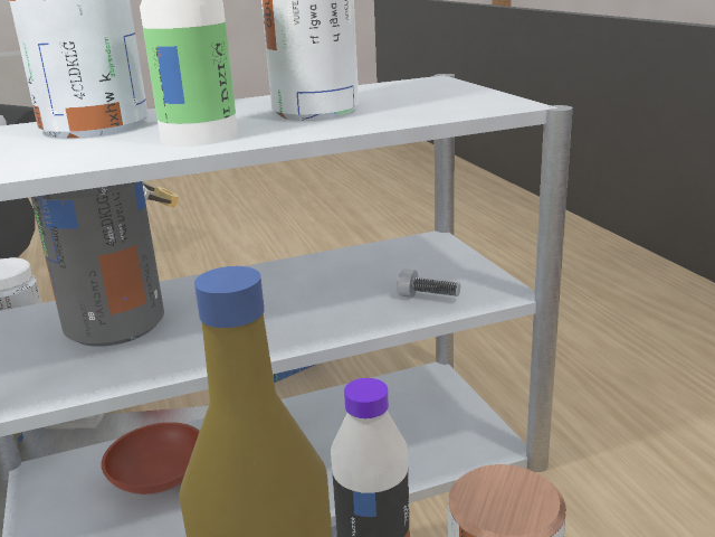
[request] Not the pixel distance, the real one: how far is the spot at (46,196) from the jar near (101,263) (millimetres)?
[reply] 60mm
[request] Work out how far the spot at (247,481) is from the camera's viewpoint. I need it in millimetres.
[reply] 342mm
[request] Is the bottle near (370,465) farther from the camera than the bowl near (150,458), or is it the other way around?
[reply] The bowl
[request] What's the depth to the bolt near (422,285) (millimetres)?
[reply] 602mm
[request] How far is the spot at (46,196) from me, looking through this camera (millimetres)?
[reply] 511mm
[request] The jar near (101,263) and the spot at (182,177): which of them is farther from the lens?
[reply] The spot at (182,177)
